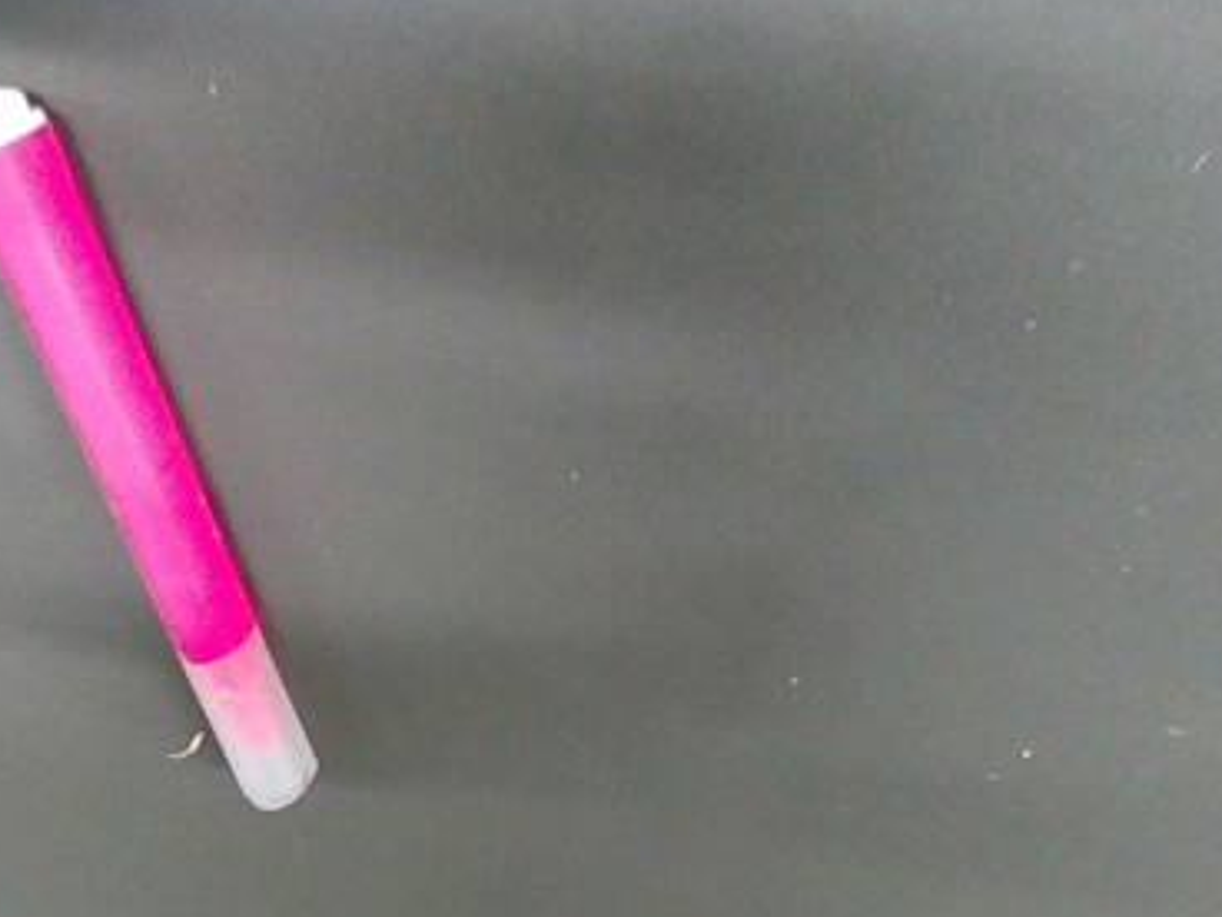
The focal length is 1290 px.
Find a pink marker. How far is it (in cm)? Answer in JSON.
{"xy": [8, 161], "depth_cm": 17.9}
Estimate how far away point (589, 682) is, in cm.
24.3
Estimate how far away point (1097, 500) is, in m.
0.220
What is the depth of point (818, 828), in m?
0.261
